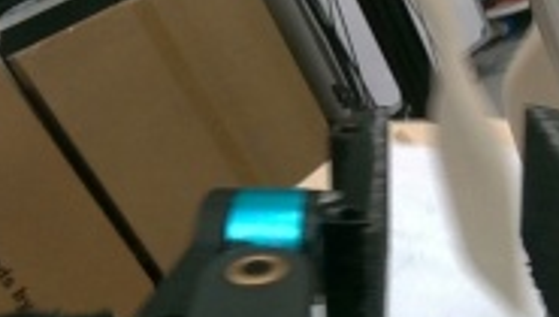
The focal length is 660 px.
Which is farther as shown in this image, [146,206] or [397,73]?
[146,206]

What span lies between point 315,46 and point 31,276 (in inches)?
45.18

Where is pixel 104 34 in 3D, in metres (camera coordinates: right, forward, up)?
(-0.495, 1.988, 0.360)

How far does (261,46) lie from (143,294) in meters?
0.866

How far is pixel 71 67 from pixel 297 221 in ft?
6.478

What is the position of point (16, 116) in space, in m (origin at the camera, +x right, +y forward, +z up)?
(-0.697, 1.905, 0.117)

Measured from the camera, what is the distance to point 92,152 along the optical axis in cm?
198.9

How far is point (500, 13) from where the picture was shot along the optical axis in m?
2.852

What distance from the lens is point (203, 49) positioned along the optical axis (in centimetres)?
211.6

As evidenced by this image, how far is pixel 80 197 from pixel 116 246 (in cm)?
18.0

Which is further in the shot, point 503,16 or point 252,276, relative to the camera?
point 503,16

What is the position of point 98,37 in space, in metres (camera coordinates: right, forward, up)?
(-0.510, 1.984, 0.350)

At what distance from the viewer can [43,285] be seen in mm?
1971

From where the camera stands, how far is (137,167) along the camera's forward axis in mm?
2047

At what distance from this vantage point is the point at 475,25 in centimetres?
274.6

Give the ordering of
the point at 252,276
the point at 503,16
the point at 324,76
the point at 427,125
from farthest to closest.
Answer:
1. the point at 503,16
2. the point at 324,76
3. the point at 427,125
4. the point at 252,276

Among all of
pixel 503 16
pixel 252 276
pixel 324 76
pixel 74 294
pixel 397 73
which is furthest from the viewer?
pixel 503 16

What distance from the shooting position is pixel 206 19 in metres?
2.121

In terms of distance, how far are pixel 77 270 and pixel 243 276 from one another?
2036 mm

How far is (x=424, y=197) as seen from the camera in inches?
22.70

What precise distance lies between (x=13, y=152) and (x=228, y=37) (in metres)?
0.706

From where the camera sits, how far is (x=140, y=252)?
2.106 metres
